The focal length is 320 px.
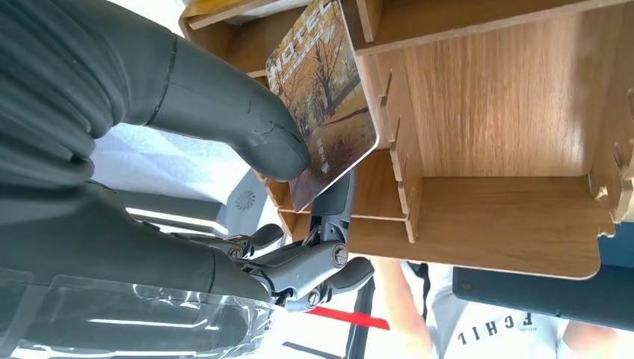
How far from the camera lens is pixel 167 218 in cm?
355.7

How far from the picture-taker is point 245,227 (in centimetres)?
135.6
